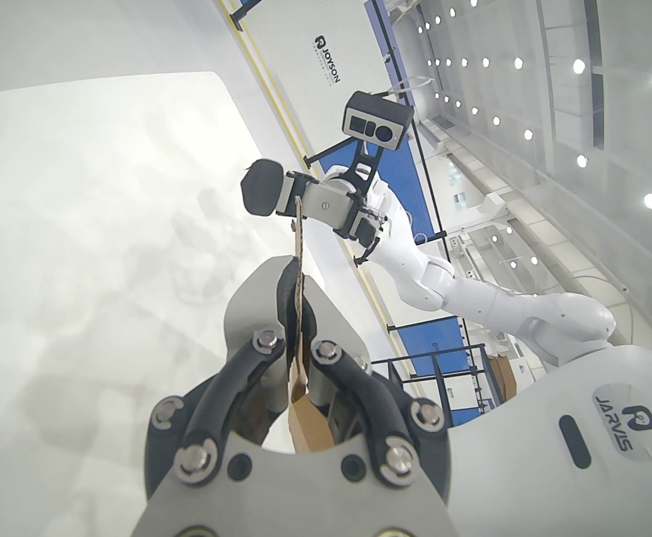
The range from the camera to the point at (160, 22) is 134.9 cm.
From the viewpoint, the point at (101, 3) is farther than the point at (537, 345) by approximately 48.9 cm.
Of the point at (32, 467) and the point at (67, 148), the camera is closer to the point at (32, 467).
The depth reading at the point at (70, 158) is 22.3 cm.
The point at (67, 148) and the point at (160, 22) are 181.6 cm apart.
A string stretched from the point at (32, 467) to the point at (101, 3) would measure 175.7 cm.
